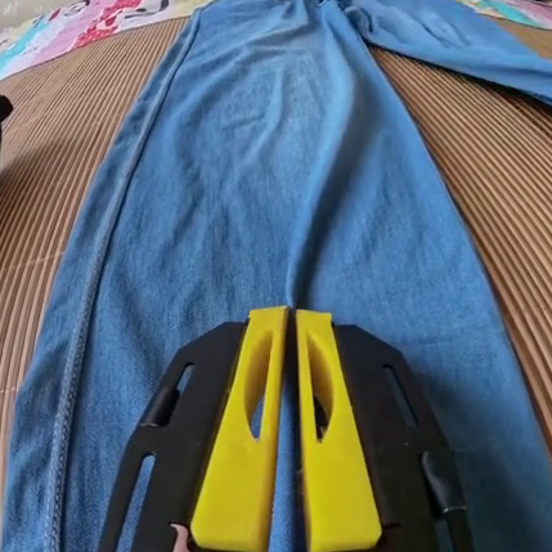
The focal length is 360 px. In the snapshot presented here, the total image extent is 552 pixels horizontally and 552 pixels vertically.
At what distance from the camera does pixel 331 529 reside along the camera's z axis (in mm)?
57

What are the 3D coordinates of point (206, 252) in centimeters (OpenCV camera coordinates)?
(-4.0, -1.4, 20.9)

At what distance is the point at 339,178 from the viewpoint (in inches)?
9.31

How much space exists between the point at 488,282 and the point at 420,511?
0.163 metres

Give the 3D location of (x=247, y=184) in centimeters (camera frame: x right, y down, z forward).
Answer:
(-1.9, -6.3, 24.6)

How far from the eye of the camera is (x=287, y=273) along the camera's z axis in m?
0.191

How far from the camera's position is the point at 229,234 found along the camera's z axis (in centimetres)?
21.6

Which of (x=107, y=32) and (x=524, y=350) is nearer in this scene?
(x=524, y=350)

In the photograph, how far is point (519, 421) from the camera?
0.413 ft

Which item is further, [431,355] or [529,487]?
[431,355]

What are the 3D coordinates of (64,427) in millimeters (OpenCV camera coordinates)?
(-99, 67, 142)

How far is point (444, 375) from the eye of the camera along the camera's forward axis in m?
0.147

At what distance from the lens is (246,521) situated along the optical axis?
59mm

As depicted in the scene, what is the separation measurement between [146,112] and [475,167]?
294 mm

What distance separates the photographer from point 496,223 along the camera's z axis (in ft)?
0.709

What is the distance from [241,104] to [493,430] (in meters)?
0.327

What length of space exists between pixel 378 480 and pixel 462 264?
154 mm

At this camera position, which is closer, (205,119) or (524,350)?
(524,350)

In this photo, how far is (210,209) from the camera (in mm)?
232

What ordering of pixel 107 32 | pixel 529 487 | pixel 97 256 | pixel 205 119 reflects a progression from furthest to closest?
pixel 107 32
pixel 205 119
pixel 97 256
pixel 529 487

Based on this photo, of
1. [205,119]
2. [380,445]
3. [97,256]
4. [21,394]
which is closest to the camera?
[380,445]

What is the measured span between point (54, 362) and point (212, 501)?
14.4 cm

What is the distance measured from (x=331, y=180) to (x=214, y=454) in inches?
7.68
